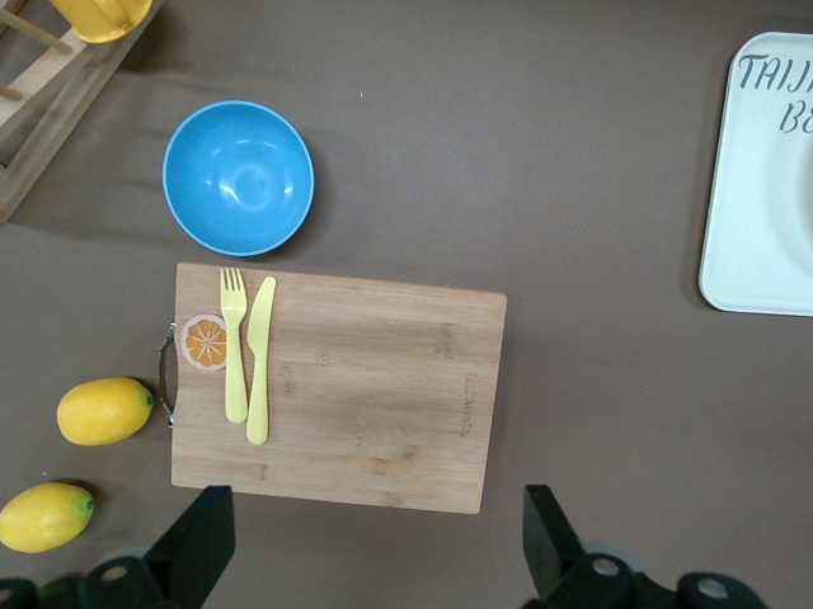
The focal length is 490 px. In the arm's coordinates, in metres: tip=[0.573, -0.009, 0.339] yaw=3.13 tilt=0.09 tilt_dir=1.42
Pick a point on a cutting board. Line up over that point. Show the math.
Cutting board: at (382, 367)
Spot straight below the gripper: (404, 314)
Error right in the picture: about -0.022 m
Error up in the picture: about -0.053 m
Picture right, in the arm's axes = (cos(yaw), sin(yaw)) = (cos(3.13), sin(3.13)) = (-1.000, 0.012)
Picture up, in the arm's axes = (-sin(yaw), cos(yaw)) = (-0.012, -1.000)
Move = error right * picture right + error up * picture up = -0.022 * (-1.000, 0.012) + (-0.053) * (-0.012, -1.000) = (0.023, 0.053) m
Goal = tip + move = (0.573, -0.009) + (0.023, 0.053) = (0.596, 0.044) m
Length of the move = sqrt(0.023^2 + 0.053^2) = 0.058 m
Already lined up (within 0.02 m)? 0.058 >= 0.02, so no
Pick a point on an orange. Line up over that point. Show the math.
Orange: at (205, 330)
Spot straight below the gripper: (404, 314)
Error right in the picture: about -0.197 m
Error up in the picture: about -0.010 m
Picture right, in the arm's axes = (cos(yaw), sin(yaw)) = (cos(3.13), sin(3.13)) = (-1.000, 0.012)
Picture up, in the arm's axes = (-sin(yaw), cos(yaw)) = (-0.012, -1.000)
Move = error right * picture right + error up * picture up = -0.197 * (-1.000, 0.012) + (-0.010) * (-0.012, -1.000) = (0.197, 0.008) m
Goal = tip + move = (0.573, -0.009) + (0.197, 0.008) = (0.770, -0.001) m
Length of the move = sqrt(0.197^2 + 0.008^2) = 0.197 m
Already lined up (within 0.02 m)? 0.197 >= 0.02, so no
